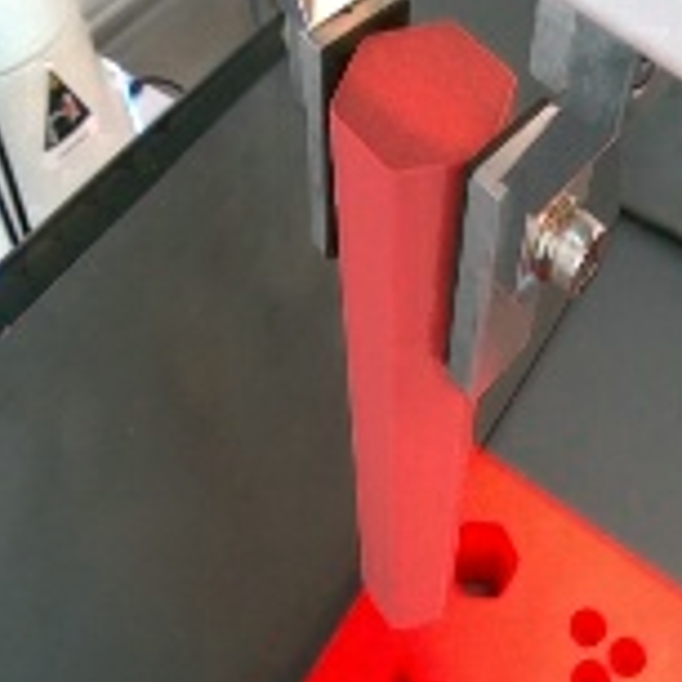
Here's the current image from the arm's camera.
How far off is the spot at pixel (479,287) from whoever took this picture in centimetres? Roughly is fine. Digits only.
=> 12
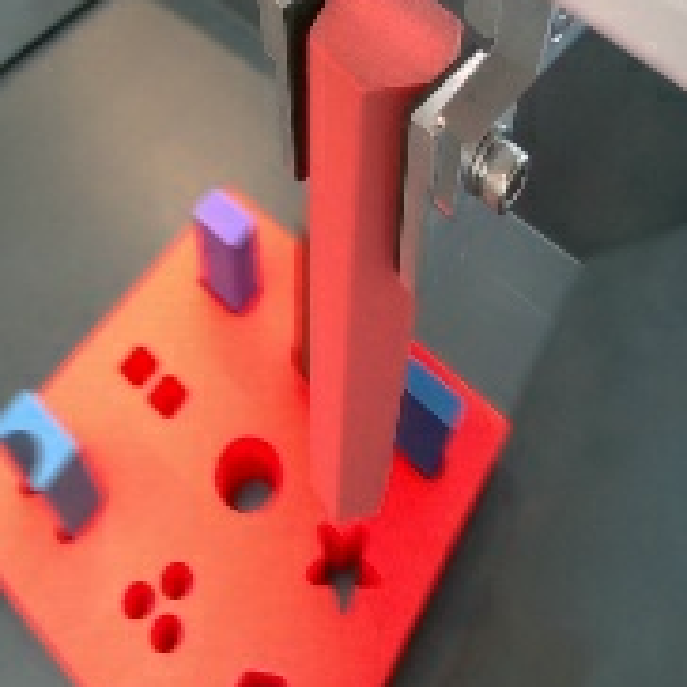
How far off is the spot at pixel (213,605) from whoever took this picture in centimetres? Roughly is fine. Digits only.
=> 31
